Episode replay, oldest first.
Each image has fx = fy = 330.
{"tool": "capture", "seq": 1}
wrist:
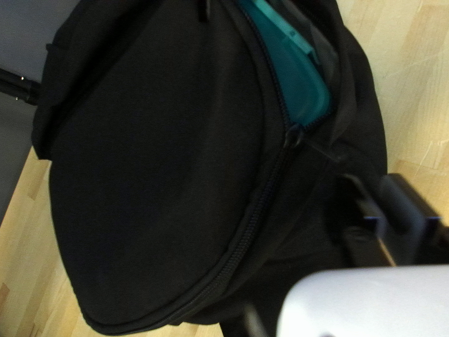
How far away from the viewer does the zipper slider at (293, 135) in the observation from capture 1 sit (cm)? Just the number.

17.1

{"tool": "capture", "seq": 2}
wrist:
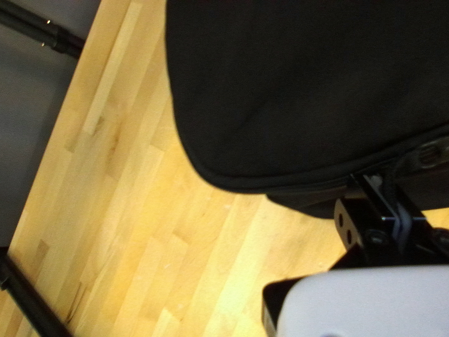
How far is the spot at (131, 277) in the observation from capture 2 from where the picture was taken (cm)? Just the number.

39.1

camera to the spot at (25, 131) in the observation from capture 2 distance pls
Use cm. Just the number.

64.9

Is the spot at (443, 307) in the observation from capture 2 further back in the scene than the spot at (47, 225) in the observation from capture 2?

no

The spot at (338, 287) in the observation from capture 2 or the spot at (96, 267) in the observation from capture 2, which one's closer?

spot at (338, 287) in the observation from capture 2

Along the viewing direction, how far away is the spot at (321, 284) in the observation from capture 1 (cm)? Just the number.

7.7

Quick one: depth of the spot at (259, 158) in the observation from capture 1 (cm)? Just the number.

17.3

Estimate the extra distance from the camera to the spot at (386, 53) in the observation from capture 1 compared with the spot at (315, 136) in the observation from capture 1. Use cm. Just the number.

9.7

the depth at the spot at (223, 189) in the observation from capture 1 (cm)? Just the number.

18.0

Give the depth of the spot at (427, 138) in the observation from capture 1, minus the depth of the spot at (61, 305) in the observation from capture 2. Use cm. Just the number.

-21.0

